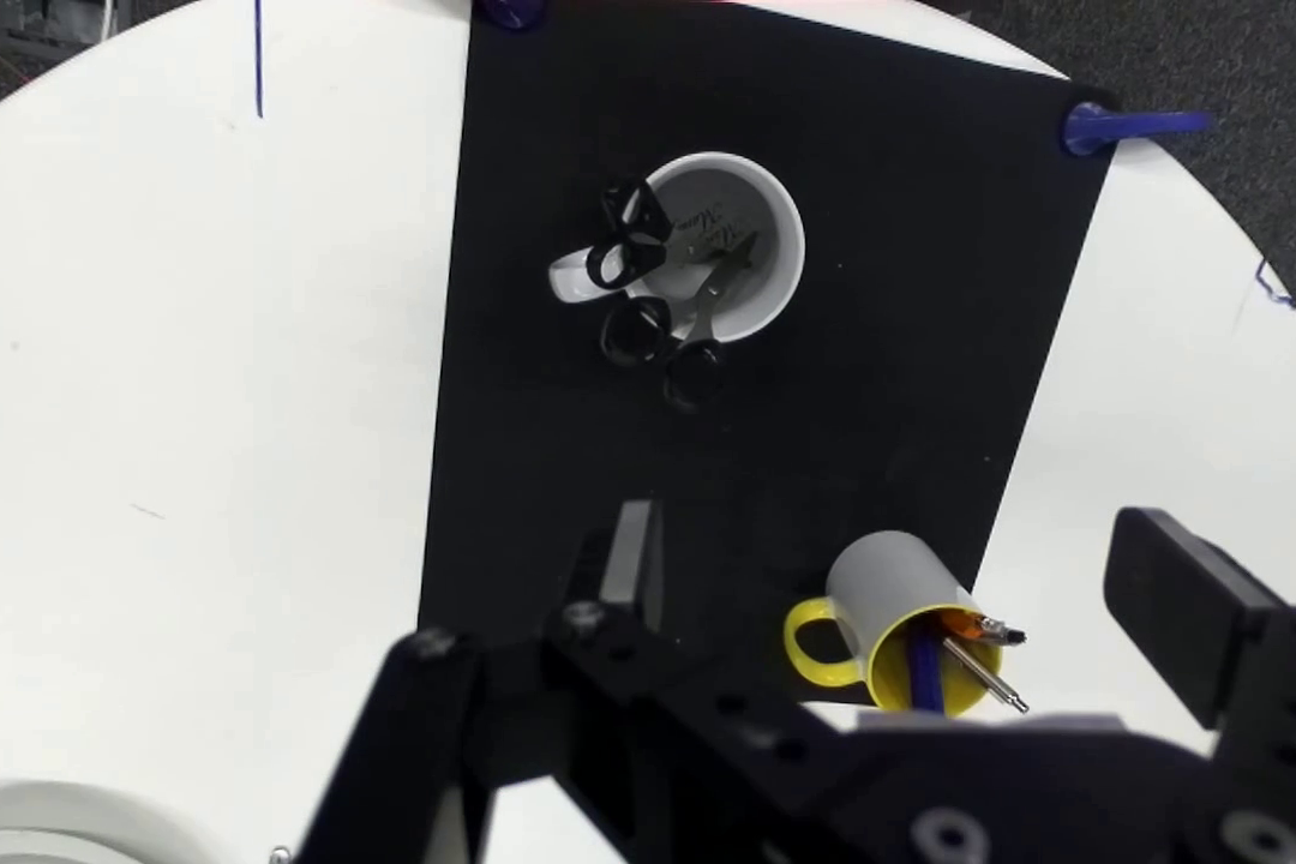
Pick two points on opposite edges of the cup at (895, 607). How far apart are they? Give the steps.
Real size ~ 10.8 cm
Opposite edges: (826, 685), (939, 559)
Size in pixels = sqrt((939 - 826)**2 + (685 - 559)**2) = 169 px
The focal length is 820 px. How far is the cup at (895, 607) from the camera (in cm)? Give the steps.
Distance from the camera = focal length * real size / size in pixels = 820 * 10.8 / 169 = 52.4 cm
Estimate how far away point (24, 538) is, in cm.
49.4
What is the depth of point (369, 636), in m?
0.538
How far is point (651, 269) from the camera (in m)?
0.384
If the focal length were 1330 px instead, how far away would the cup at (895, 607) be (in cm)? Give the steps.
Distance from the camera = focal length * real size / size in pixels = 1330 * 10.8 / 169 = 85.0 cm
